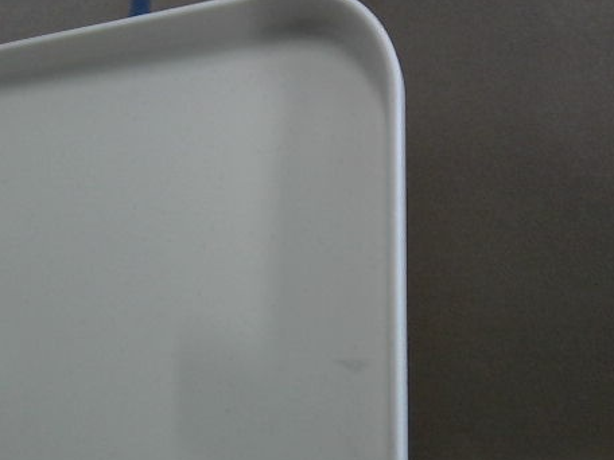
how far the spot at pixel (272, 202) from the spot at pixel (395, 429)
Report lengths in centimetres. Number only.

7.4

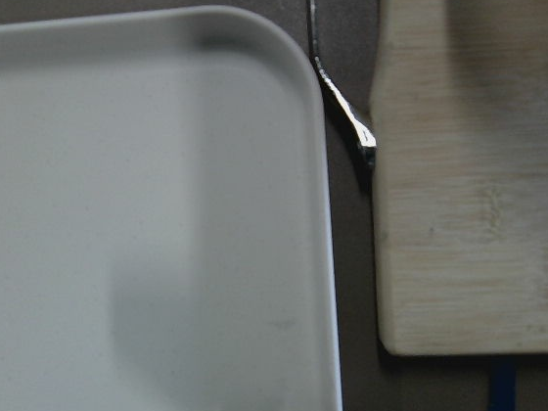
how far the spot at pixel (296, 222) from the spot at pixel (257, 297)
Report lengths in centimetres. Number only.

2.9

